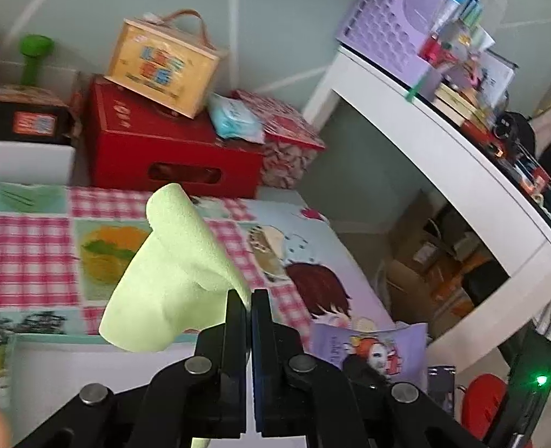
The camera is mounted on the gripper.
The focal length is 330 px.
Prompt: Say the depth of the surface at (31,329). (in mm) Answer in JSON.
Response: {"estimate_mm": 238}

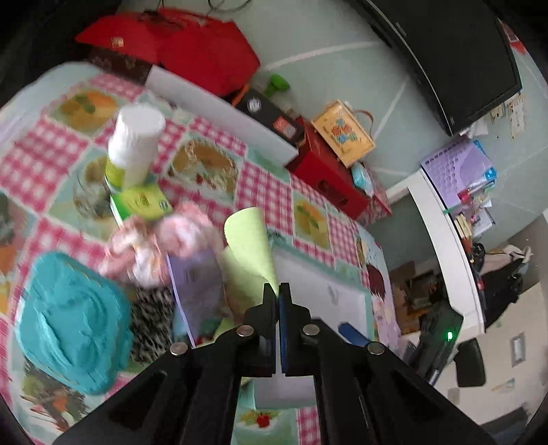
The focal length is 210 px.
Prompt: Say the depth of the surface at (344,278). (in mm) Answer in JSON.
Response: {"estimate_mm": 388}

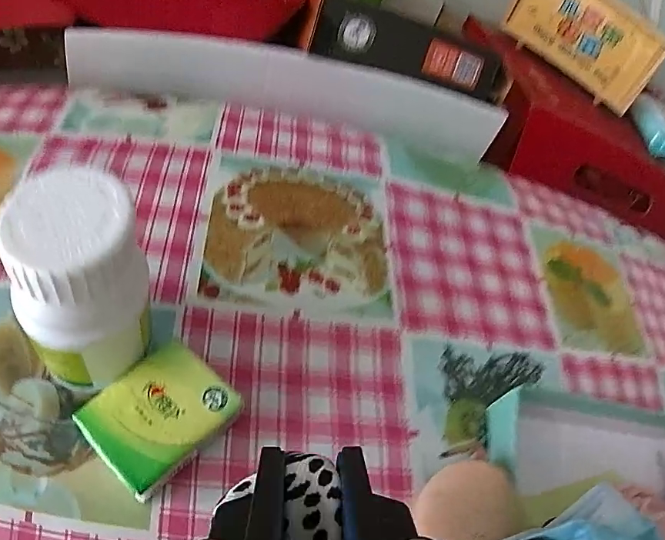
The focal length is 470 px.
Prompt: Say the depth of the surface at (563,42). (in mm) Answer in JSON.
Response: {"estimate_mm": 513}

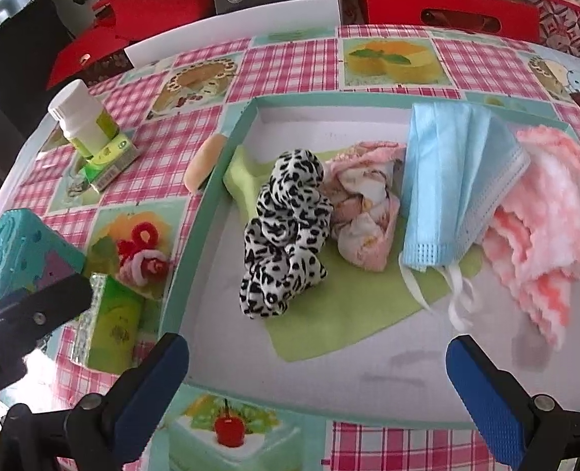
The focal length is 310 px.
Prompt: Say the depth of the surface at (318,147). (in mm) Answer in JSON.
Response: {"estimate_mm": 244}

